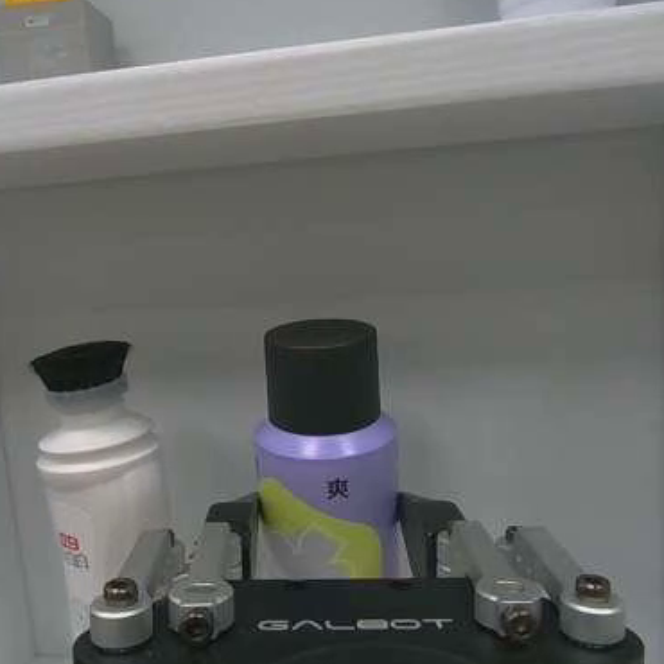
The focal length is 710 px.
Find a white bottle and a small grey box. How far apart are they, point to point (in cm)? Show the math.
White bottle: at (96, 490), depth ≈ 21.1 cm
Small grey box: at (51, 34), depth ≈ 22.4 cm
Difference across the image ≈ 14.5 cm
Depth difference = 22.4 - 21.1 = 1.3 cm
Total distance = sqrt(difference across the image^2 + depth difference^2) = sqrt(14.5^2 + 1.3^2) = 14.6 cm
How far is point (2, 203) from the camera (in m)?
0.274
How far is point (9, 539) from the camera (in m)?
0.290
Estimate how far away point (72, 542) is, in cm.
21.7
